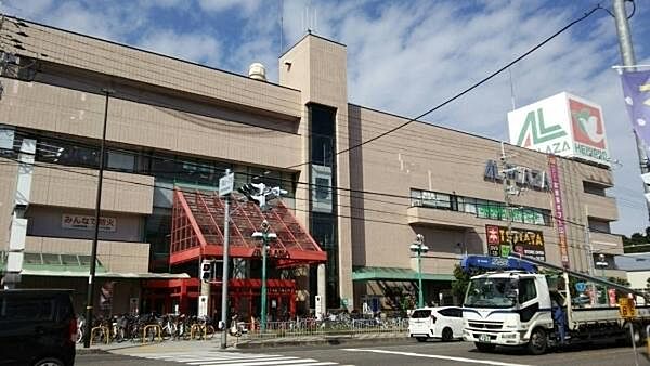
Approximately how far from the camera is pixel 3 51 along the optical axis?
26.0m

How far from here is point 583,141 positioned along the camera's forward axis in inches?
2505

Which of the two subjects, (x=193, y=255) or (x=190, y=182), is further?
(x=190, y=182)

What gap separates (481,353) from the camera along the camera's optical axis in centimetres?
1642

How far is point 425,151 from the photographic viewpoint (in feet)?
154

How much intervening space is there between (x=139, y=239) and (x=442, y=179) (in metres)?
26.0

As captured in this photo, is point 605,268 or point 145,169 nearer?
point 145,169

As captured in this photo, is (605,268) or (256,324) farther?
(605,268)

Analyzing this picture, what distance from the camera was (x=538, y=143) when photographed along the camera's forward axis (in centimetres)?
6494

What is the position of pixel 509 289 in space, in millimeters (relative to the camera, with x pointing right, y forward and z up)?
(5538, 16641, -3199)

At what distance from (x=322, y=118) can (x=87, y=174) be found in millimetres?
16834

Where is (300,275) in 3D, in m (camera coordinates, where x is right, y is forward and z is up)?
(-1.63, 37.03, -6.18)

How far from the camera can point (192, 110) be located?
36375mm

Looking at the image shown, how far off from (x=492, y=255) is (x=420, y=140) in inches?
477

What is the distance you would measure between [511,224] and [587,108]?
24.5 meters

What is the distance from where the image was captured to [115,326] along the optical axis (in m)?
25.6

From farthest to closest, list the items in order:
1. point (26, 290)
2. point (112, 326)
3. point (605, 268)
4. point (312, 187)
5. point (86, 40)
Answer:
point (605, 268)
point (312, 187)
point (86, 40)
point (112, 326)
point (26, 290)

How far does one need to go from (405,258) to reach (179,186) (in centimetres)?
1870

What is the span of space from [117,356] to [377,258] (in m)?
26.1

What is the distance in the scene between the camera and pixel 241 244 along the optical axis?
1197 inches

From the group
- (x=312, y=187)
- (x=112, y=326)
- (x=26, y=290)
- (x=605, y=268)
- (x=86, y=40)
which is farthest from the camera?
(x=605, y=268)

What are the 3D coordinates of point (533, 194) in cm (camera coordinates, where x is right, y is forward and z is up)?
(2112, 5622, -115)

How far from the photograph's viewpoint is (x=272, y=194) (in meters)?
26.2
